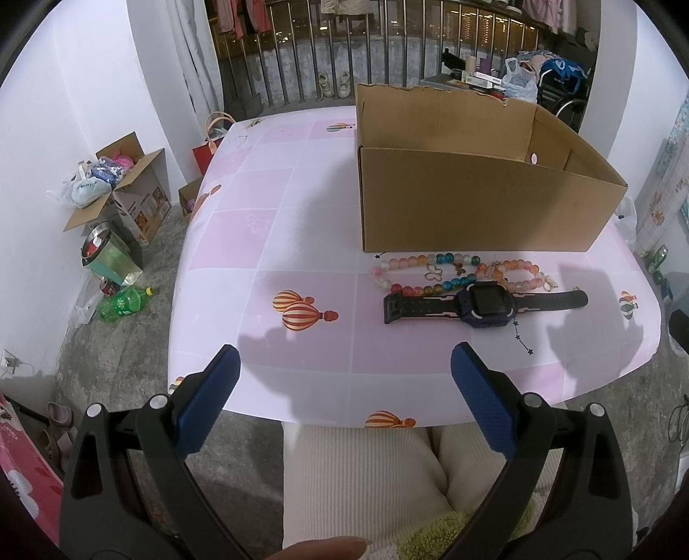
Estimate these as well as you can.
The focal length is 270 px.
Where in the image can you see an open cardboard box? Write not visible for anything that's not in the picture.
(x=474, y=207)
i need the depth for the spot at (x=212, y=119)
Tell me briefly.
The spot at (x=212, y=119) appears at a camera distance of 1.061 metres.
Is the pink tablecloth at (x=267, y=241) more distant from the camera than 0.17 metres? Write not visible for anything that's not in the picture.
Yes
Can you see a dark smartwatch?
Yes
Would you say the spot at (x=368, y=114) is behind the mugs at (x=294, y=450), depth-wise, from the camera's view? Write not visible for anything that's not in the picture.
not visible
